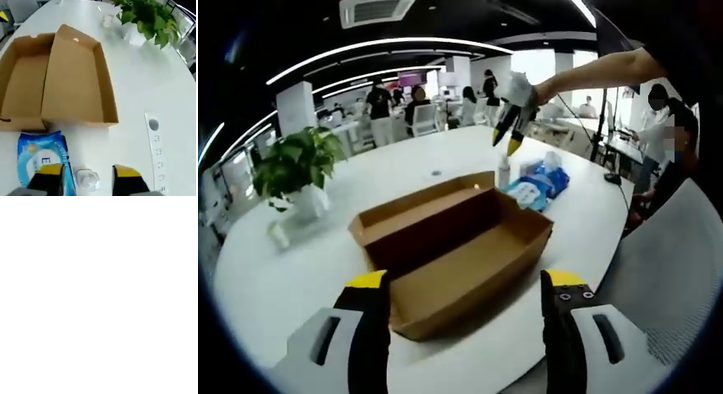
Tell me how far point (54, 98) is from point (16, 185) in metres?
0.235

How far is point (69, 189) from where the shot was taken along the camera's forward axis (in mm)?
163

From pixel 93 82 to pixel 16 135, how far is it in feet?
0.823

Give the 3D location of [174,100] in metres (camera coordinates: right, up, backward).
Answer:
(0.336, 0.001, -0.421)

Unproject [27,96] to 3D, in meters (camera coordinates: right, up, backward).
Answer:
(-0.196, 0.010, -0.274)

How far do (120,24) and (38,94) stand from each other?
751mm

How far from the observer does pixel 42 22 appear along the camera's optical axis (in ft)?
1.724

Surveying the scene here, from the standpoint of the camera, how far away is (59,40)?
0.298 m

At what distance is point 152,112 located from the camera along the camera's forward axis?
1.154 feet

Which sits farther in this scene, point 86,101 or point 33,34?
point 33,34

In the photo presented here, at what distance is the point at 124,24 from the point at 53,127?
586 mm

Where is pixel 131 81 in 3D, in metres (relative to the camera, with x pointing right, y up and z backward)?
(0.123, 0.062, -0.398)

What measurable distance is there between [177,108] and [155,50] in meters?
0.408

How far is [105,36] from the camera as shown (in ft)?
1.739

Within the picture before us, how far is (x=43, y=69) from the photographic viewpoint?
0.332m

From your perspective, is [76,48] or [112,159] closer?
[112,159]

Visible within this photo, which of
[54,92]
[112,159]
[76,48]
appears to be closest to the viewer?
[54,92]

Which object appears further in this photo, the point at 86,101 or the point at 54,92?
the point at 86,101

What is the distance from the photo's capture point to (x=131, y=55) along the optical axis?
0.487 metres

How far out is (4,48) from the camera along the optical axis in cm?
36.1

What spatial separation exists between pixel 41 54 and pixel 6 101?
0.693 feet

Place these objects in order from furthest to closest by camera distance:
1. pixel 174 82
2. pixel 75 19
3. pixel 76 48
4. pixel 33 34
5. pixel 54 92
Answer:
pixel 75 19 > pixel 174 82 > pixel 33 34 > pixel 76 48 > pixel 54 92

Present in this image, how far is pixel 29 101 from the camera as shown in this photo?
26.8 centimetres
